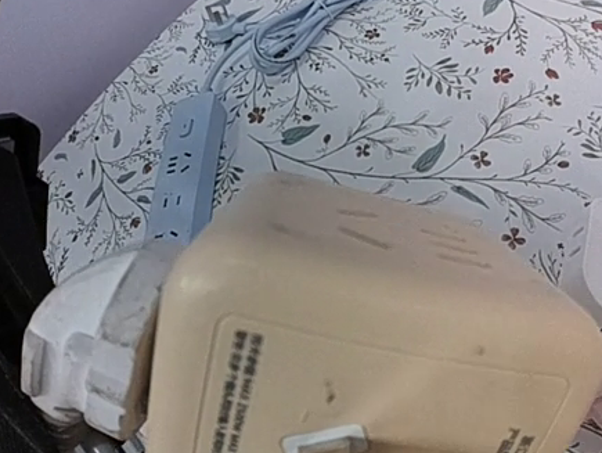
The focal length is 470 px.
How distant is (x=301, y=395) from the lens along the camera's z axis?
1.99 inches

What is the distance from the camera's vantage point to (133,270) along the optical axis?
68 millimetres

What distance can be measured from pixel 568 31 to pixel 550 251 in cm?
19.6

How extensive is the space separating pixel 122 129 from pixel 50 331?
44.4cm

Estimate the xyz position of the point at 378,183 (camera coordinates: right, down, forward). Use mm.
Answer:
(54, -30, 327)

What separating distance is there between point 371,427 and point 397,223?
0.105 feet

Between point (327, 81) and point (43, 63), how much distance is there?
1.178 feet

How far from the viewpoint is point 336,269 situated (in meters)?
0.049

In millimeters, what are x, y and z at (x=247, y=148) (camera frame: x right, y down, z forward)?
(-45, -64, 386)

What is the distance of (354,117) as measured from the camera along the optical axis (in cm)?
35.9

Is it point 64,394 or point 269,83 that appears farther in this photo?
point 269,83

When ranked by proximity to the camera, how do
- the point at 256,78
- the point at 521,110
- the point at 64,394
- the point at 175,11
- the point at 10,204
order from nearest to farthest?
the point at 64,394
the point at 10,204
the point at 521,110
the point at 256,78
the point at 175,11

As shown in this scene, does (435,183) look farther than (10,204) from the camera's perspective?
Yes

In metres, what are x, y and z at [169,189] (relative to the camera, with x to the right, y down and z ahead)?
(-0.103, -0.029, 0.361)

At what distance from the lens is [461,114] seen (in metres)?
0.325

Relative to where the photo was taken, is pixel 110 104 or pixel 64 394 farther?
pixel 110 104

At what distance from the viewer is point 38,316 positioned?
0.227ft

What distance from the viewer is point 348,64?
1.275 ft

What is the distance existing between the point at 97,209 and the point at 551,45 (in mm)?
430

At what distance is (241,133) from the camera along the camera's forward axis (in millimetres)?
397

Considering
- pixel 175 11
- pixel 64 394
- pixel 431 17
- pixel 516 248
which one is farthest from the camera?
pixel 175 11

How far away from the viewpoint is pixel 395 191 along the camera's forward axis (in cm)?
31.9

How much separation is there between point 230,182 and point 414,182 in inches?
5.82
